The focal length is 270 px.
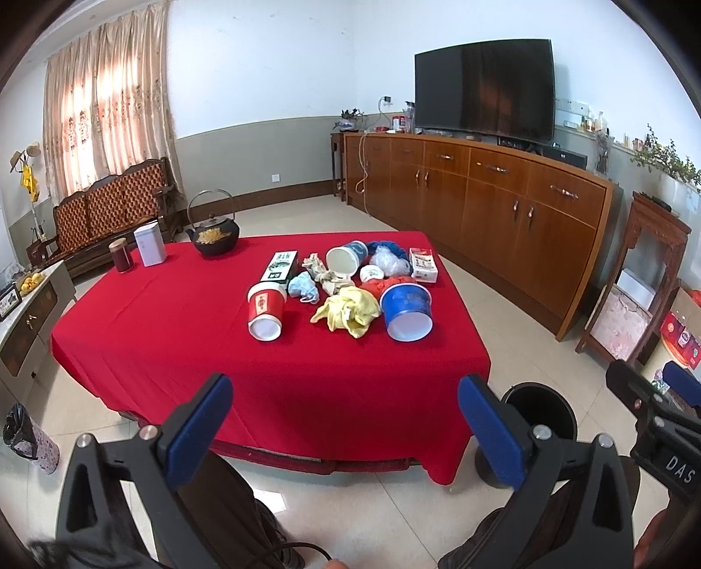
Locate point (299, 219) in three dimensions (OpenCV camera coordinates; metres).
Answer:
(-0.389, -0.736, 2.398)

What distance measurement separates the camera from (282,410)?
431mm

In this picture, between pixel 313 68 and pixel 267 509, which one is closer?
pixel 267 509

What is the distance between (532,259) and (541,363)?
48.6cm

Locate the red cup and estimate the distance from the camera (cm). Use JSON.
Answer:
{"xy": [265, 315], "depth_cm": 39.8}

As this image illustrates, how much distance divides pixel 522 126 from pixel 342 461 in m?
1.734

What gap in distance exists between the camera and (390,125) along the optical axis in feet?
7.007

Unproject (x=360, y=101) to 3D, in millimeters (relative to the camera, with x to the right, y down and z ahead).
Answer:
(223, -2285, 2487)

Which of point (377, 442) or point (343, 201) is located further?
point (343, 201)

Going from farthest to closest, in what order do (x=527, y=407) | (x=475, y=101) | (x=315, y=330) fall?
1. (x=475, y=101)
2. (x=527, y=407)
3. (x=315, y=330)

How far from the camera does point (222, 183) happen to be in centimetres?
252.6

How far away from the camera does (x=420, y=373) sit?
36.8 centimetres

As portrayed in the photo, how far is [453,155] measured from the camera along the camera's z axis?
1.255m

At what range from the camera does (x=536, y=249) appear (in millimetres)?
983

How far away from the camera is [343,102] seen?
2.529 m

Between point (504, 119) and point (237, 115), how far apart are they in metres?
2.489

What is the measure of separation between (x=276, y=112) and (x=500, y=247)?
259.2 centimetres

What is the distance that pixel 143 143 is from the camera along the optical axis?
1864 mm

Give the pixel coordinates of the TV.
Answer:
(484, 88)
